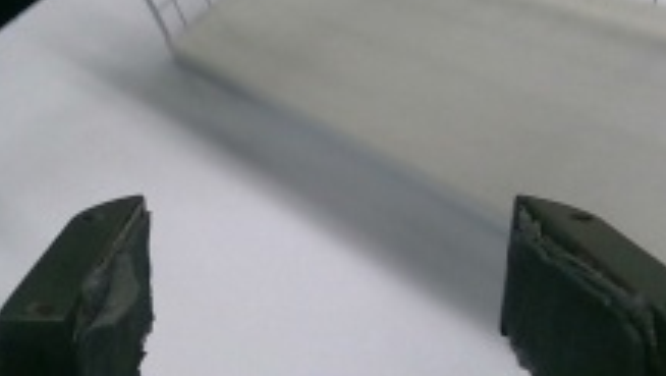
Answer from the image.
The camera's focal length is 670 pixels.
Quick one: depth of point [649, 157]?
304 mm
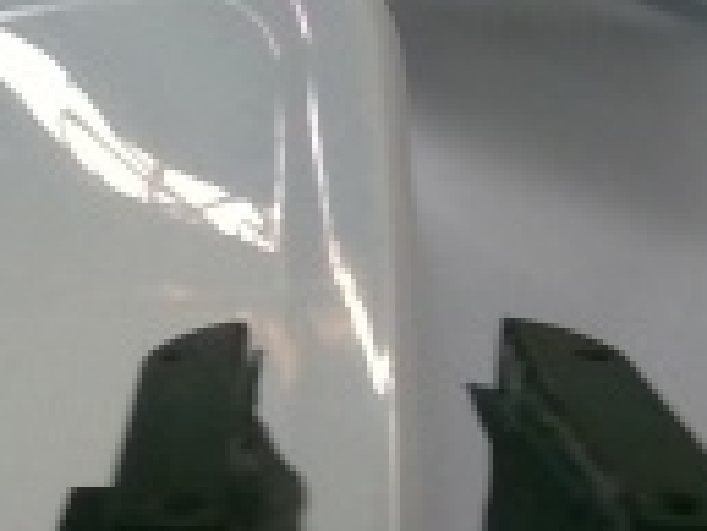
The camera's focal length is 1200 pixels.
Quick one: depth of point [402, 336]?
147 mm
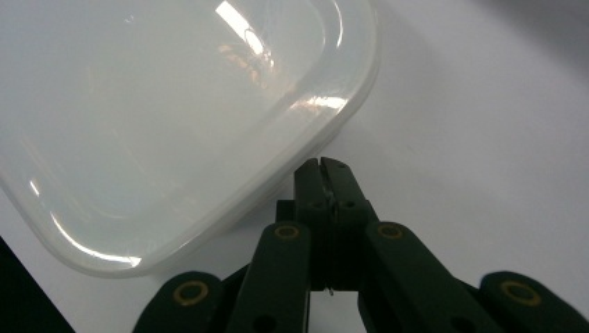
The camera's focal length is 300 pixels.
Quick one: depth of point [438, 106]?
144 mm
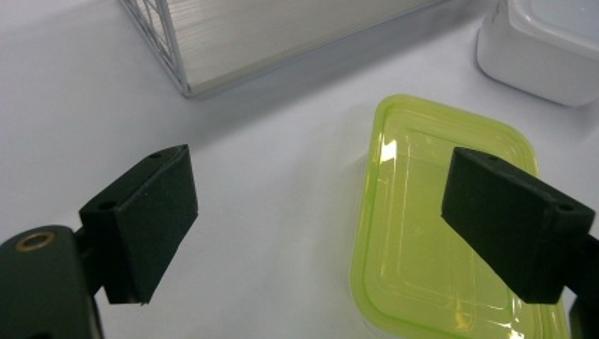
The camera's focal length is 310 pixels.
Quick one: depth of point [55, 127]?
218 mm
